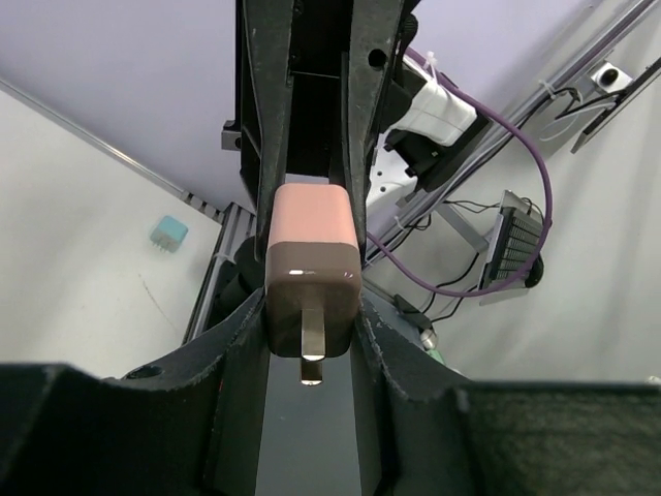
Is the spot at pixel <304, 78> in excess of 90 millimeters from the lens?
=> Yep.
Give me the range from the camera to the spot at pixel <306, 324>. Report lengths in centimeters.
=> Around 11.0 centimeters.
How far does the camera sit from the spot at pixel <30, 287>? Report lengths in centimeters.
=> Approximately 42.8 centimeters.
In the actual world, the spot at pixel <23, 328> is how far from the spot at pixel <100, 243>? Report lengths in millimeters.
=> approx 161 millimeters
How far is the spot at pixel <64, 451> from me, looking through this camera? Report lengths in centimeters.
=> Approximately 3.7 centimeters.
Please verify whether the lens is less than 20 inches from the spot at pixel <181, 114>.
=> Nope.
